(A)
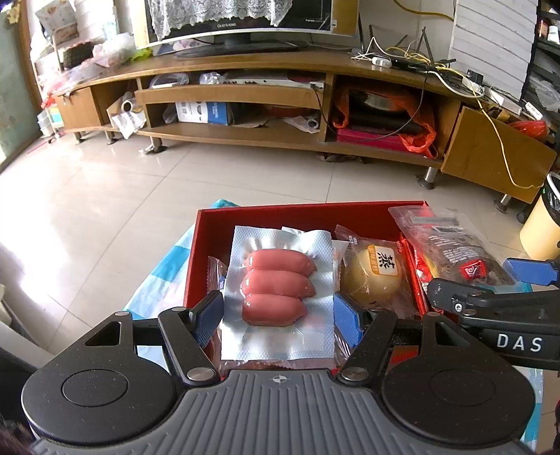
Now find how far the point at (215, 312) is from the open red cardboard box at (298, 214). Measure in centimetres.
18.3 centimeters
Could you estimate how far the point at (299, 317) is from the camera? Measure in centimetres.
14.0 centimeters
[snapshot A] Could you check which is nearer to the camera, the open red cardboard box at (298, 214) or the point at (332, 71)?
the open red cardboard box at (298, 214)
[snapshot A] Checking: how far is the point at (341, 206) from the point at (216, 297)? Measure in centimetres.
19.9 centimeters
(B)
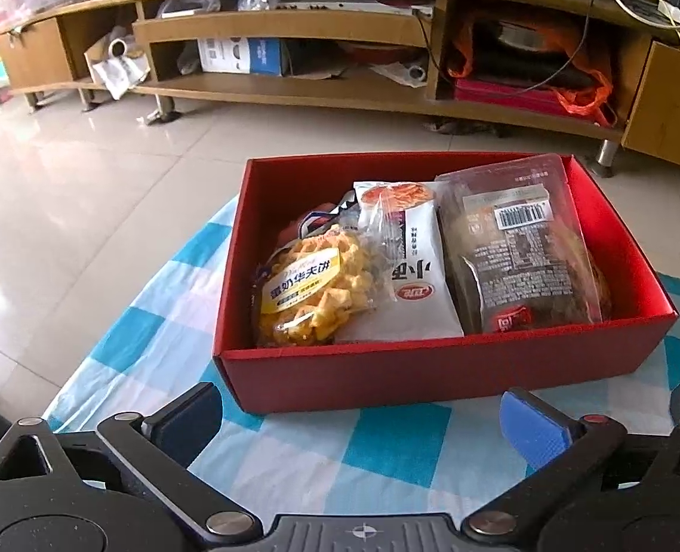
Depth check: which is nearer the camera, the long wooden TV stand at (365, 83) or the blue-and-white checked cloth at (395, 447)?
the blue-and-white checked cloth
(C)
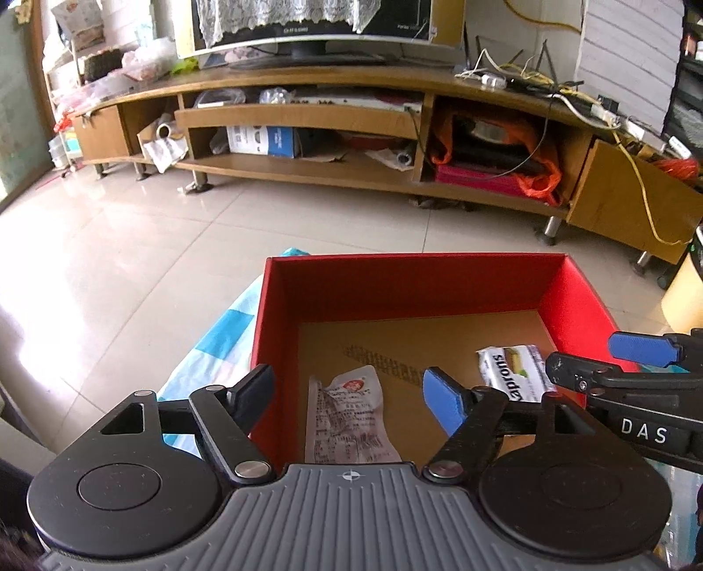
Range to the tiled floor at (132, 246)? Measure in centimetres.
80.8 centimeters
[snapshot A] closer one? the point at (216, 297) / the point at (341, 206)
the point at (216, 297)
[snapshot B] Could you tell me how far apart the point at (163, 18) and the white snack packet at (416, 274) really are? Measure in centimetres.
94.7 centimeters
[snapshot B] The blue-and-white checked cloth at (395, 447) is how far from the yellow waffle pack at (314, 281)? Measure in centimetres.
11.0 centimeters
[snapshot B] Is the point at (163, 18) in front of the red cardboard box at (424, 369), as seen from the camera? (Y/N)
N
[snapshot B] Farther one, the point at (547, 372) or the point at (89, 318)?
the point at (89, 318)
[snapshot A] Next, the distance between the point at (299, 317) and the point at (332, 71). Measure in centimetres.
71.0 centimeters
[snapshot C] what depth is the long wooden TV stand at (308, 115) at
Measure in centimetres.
68.0 centimeters
